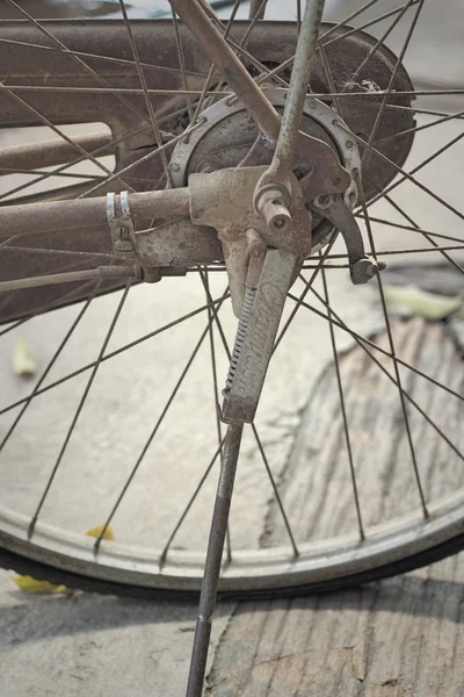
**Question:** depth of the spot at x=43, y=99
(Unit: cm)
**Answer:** Maybe 97.5 cm.

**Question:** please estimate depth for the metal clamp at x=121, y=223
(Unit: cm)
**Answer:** Roughly 84.5 cm from the viewpoint.

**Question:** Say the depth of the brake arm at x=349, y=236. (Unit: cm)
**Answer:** Depth: 88.6 cm.

